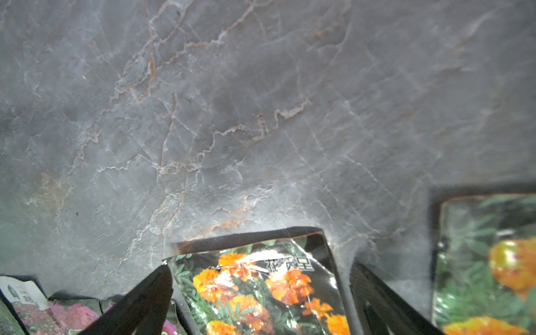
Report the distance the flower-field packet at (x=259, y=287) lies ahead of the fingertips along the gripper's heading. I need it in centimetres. 1.1 cm
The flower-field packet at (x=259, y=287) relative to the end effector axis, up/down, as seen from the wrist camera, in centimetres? 2.8 cm down
